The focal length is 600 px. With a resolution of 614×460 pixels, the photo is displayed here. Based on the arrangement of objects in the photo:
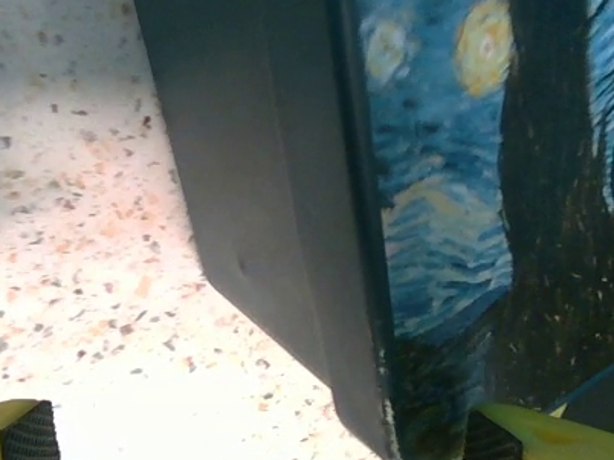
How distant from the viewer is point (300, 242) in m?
0.09

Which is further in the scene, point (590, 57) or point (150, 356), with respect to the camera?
point (150, 356)

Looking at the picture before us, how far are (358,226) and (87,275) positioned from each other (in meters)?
0.08

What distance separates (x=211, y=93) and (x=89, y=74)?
3.7cm

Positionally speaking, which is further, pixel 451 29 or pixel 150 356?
pixel 150 356

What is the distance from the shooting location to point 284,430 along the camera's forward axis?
0.579ft

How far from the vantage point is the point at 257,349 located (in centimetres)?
16.4

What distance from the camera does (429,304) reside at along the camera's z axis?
0.09 meters

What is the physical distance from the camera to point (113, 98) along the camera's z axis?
5.03 inches

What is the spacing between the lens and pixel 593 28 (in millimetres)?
89

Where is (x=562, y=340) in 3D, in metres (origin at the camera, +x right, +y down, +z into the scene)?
(0.043, 0.019, 0.106)

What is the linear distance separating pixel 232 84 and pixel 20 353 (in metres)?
0.08

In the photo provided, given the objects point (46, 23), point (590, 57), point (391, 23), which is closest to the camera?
point (391, 23)

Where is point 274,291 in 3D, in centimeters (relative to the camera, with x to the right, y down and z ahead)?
(-0.6, 1.1, 11.1)

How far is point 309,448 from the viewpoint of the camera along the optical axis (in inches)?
7.21

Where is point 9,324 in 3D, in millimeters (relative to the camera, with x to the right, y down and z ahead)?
(-66, 21, 127)

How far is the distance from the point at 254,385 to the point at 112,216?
6.4 centimetres

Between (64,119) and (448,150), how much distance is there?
0.08 m

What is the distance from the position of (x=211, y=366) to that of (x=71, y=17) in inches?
3.65

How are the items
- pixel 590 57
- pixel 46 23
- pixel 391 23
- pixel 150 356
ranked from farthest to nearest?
1. pixel 150 356
2. pixel 46 23
3. pixel 590 57
4. pixel 391 23

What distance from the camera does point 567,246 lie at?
3.91 inches

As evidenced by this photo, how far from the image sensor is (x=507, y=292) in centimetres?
9.4

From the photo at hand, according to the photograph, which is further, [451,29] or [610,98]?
[610,98]
